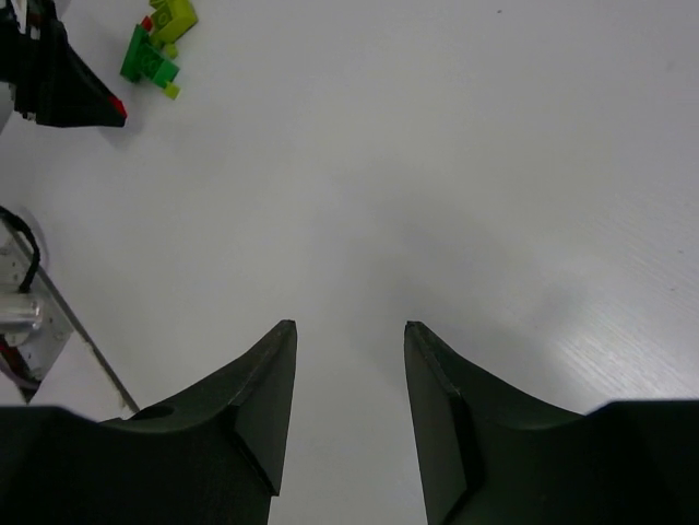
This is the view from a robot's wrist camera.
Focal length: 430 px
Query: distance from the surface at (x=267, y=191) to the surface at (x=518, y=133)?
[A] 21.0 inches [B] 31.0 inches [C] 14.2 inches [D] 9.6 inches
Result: [D] 9.6 inches
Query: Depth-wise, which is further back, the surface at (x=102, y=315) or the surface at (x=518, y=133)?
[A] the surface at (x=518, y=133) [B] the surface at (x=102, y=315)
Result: [B] the surface at (x=102, y=315)
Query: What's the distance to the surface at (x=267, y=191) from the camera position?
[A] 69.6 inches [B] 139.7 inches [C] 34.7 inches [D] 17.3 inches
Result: [D] 17.3 inches
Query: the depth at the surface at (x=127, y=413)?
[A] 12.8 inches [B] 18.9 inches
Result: [B] 18.9 inches
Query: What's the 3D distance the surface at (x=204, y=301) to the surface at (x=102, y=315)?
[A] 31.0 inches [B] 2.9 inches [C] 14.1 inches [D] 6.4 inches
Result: [D] 6.4 inches
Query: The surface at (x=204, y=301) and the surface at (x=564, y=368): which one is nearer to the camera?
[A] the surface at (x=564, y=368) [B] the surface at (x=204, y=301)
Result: [A] the surface at (x=564, y=368)
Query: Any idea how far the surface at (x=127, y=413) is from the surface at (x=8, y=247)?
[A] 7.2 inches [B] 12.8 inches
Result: [B] 12.8 inches
